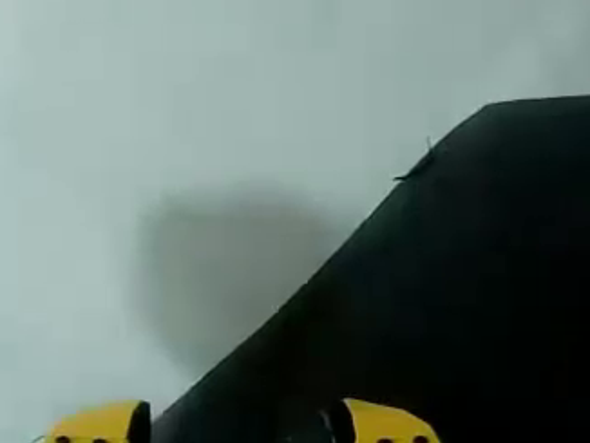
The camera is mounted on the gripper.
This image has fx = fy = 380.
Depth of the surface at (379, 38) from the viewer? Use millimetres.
Approximately 344 mm.
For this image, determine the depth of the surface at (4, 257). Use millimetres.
Approximately 437 mm.
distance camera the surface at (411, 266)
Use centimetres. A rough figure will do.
Approximately 23 cm.
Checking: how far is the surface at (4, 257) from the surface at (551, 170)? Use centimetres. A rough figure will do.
Approximately 62 cm.
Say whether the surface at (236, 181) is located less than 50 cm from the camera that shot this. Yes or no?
Yes.
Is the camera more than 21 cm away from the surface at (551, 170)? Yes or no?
No.
